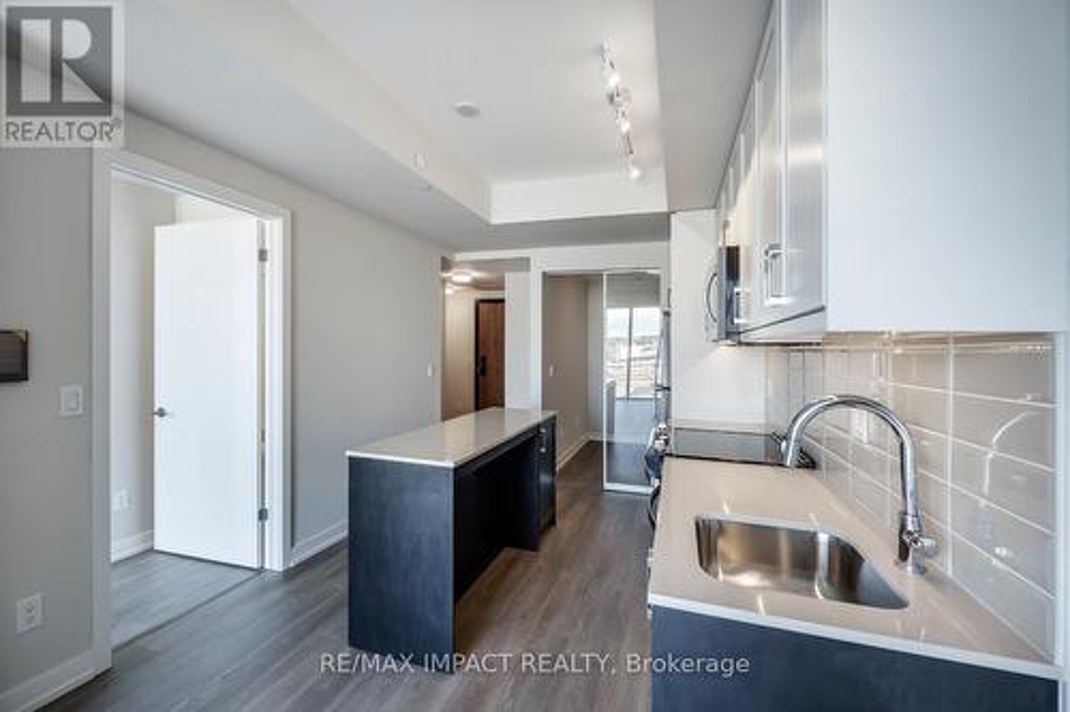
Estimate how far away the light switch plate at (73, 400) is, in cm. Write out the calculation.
Endpoints: (71, 384), (71, 416)
Real span ~ 12.6 cm
Span in pixels = 416 - 384 = 32 px
Focal length ~ 480 px
Depth = focal length * real span / span in pixels = 480 * 12.6 / 32 = 189.0 cm
